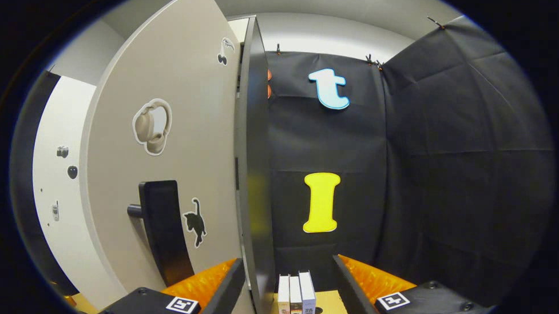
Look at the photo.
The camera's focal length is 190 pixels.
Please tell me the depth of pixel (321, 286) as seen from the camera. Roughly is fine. 26 inches
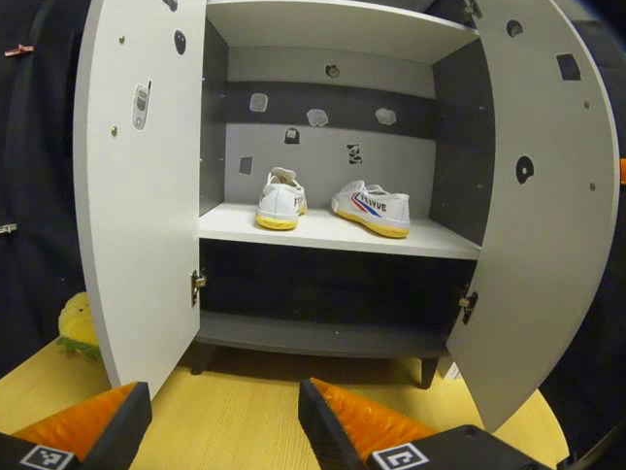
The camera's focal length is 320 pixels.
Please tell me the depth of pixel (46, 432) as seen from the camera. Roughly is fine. 2 inches
